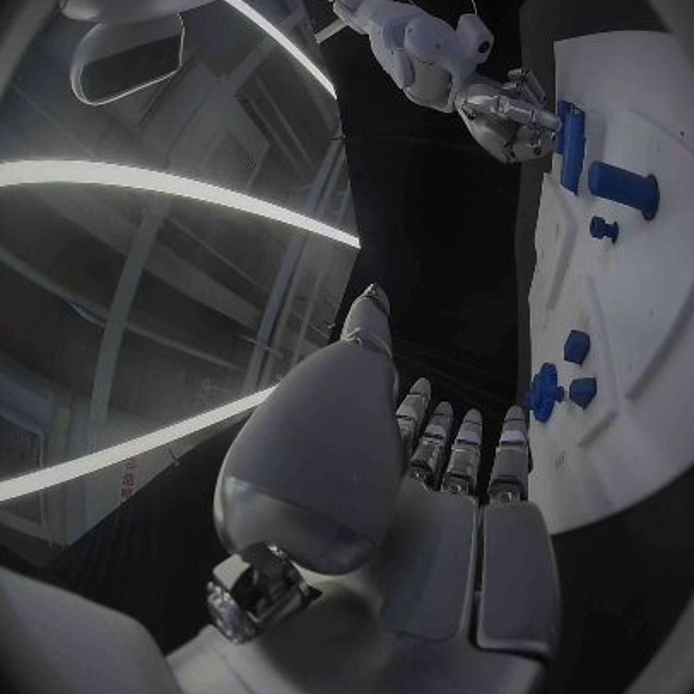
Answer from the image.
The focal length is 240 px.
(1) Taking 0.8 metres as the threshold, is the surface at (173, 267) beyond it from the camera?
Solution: Yes.
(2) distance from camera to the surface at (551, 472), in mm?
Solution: 164 millimetres.
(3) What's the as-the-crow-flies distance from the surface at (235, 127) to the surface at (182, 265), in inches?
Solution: 48.0 inches.
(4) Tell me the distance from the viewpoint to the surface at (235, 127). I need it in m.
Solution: 1.778 metres.
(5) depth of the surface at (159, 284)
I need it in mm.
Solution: 1719 millimetres.
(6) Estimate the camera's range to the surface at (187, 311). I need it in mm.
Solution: 2027 millimetres.
